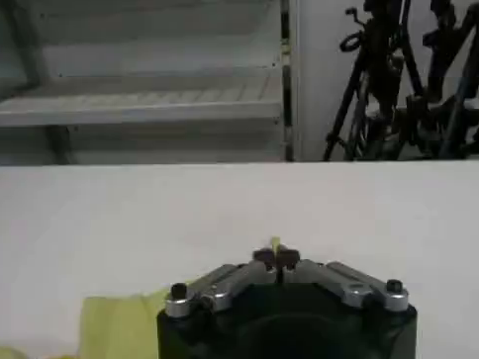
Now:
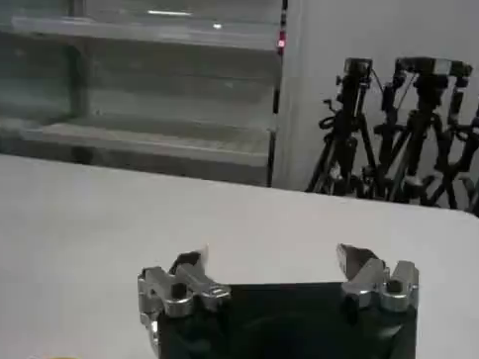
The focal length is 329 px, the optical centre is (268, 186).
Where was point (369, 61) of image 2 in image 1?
out of view
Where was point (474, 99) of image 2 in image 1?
out of view
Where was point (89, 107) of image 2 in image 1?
[48, 71]
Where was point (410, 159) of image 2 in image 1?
[470, 76]
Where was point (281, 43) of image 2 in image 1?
out of view
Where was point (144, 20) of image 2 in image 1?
out of view
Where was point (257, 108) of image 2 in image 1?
[261, 37]
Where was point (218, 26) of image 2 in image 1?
out of view
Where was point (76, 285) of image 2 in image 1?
out of view
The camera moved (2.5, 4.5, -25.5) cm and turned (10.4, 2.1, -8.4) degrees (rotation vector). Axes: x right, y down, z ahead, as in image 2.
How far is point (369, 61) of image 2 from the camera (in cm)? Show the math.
Same point in image 1: out of view, so can't triangulate
Depth ≈ 99.1 cm
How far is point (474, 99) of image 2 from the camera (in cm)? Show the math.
Same point in image 1: out of view, so can't triangulate
Depth ≈ 144.2 cm
